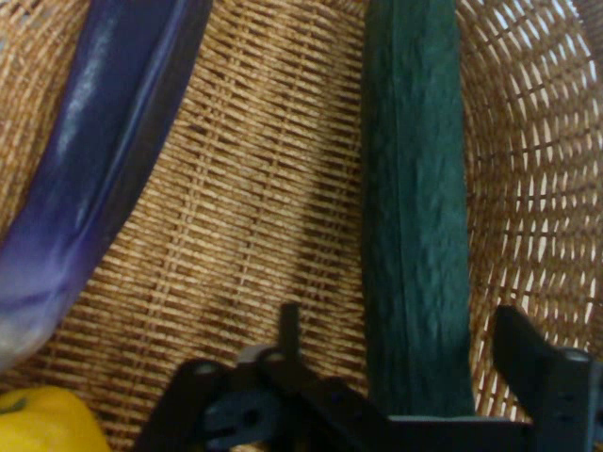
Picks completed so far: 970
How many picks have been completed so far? 970 picks
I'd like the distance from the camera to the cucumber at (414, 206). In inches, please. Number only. 7.8
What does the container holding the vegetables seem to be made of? Woven wicker
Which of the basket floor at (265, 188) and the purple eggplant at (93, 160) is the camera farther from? basket floor
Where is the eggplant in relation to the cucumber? The eggplant is to the left of the cucumber.
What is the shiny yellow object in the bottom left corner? It looks like a yellow pepper.
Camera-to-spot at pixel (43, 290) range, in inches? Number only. 7.9
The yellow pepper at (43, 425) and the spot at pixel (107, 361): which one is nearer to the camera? yellow pepper at (43, 425)
